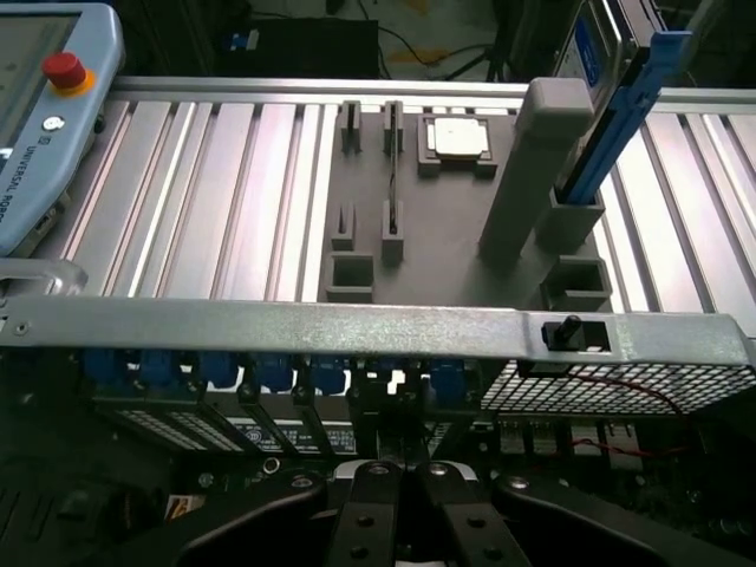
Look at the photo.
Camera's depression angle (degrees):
60°
